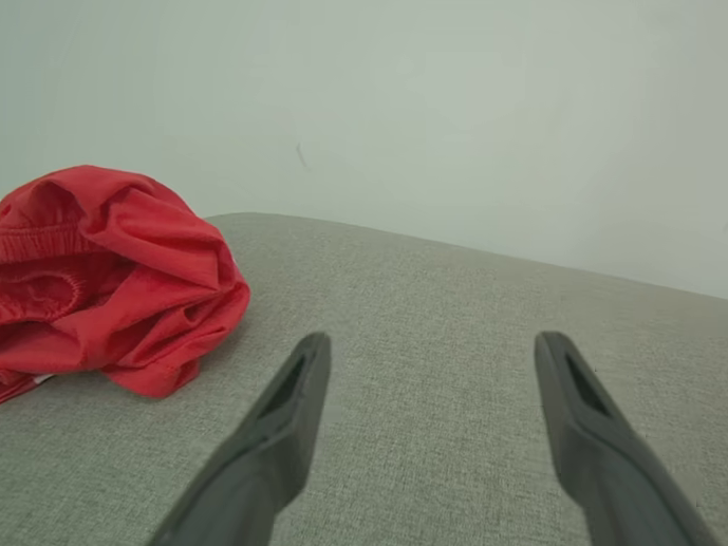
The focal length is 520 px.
Input: Give me the depth of the point at (661,158). I need it in centimeters.
Output: roughly 56.1 centimeters
Input: Camera distance of the point at (427,379) in centimeters?
Output: roughly 28.7 centimeters
Input: What's the z-distance of the point at (605,265) from the camera in centimeters?
Output: roughly 62.1 centimeters
Input: Does the point at (514,343) sit beyond the 40 centimeters mark from the camera?
Output: no
Input: Need depth of the point at (56,381) from the camera. I need it in centimeters.
Output: roughly 28.4 centimeters
Input: Estimate the distance between the camera and the point at (184,59). I need it in centimeters.
Output: roughly 66.6 centimeters
